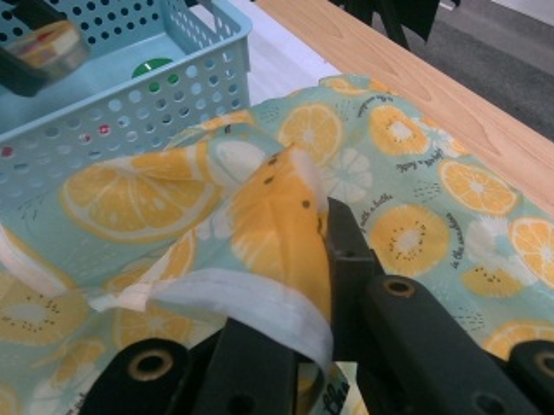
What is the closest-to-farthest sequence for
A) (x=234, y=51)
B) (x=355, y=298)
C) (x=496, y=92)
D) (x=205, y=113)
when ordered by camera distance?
1. (x=355, y=298)
2. (x=234, y=51)
3. (x=205, y=113)
4. (x=496, y=92)

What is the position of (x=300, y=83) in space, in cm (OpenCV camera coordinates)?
(2.3, -12.2, 37.0)

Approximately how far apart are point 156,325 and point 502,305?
0.205 m

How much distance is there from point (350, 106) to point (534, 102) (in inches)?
50.24

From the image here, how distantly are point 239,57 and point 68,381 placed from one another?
24.4 centimetres

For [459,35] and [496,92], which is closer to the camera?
[496,92]

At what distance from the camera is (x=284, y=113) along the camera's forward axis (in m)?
0.296

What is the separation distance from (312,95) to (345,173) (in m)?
0.067

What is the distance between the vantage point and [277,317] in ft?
0.214

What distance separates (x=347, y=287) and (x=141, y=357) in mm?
41

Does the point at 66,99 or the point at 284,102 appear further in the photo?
the point at 66,99

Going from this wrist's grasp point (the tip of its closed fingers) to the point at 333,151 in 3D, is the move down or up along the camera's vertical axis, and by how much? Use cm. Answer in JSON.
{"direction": "up", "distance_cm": 4.8}

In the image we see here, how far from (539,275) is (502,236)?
2.9 cm

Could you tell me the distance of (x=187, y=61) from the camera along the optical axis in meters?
0.261

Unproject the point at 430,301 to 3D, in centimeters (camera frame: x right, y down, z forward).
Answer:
(2.7, 1.7, 6.7)

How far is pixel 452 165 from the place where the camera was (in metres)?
0.258

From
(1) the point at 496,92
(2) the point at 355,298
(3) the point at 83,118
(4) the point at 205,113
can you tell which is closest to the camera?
(2) the point at 355,298

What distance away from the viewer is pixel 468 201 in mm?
239

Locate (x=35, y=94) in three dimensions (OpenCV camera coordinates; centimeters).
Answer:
(-17.5, -8.2, 27.0)

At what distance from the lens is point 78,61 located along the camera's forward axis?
10.90 inches

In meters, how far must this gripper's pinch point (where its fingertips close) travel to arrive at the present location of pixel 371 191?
0.161

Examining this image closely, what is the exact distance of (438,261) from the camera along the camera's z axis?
23.5cm

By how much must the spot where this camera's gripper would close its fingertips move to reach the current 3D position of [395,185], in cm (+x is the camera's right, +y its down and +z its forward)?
(7.1, -2.1, 14.0)

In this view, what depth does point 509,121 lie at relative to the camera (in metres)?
0.340

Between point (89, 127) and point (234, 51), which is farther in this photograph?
point (234, 51)

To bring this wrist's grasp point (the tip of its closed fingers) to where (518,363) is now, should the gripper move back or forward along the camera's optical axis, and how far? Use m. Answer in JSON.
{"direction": "back", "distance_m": 0.058}

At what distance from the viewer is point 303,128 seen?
292mm
